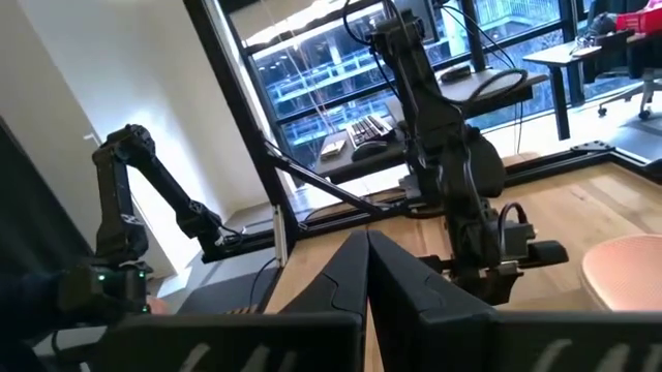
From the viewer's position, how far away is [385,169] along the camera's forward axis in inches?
43.98

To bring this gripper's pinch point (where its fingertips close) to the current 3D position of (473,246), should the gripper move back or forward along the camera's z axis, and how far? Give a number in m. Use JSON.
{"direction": "forward", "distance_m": 0.255}

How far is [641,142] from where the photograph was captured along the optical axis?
2450 mm

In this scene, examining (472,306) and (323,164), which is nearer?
(472,306)

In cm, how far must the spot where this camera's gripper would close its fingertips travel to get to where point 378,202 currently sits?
74.5

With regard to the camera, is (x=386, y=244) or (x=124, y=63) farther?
(x=124, y=63)

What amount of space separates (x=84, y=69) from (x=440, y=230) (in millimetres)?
2939

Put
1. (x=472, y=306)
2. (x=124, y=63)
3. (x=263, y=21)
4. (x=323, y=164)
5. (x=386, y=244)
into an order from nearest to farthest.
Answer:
(x=472, y=306), (x=386, y=244), (x=323, y=164), (x=124, y=63), (x=263, y=21)

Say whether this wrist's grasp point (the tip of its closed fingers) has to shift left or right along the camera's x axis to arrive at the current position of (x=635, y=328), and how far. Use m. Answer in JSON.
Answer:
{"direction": "right", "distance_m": 0.021}

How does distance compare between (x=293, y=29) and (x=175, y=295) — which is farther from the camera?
(x=293, y=29)

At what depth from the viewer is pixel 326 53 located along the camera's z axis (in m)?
3.458

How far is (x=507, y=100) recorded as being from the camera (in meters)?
1.033

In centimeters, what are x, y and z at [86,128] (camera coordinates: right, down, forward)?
(-183.6, -42.3, 242.3)

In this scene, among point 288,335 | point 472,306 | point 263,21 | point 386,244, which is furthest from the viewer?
point 263,21

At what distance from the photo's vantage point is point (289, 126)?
3719 millimetres

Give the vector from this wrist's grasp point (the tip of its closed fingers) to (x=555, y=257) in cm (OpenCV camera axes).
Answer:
(24.5, 6.5, 27.8)

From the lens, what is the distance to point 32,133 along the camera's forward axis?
2.371 meters

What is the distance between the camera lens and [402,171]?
106.3cm

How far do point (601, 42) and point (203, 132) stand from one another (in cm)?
324.2

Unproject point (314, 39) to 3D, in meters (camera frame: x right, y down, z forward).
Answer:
(-0.227, -1.505, 3.422)

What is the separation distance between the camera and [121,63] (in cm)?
279.4

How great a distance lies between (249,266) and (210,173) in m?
2.825

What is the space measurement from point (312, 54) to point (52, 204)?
258.4cm

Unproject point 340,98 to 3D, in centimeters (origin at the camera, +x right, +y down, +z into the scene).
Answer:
(4.0, -94.3, 360.0)

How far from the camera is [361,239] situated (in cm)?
9.6

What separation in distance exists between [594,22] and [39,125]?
4009 millimetres

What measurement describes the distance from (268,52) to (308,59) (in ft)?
1.396
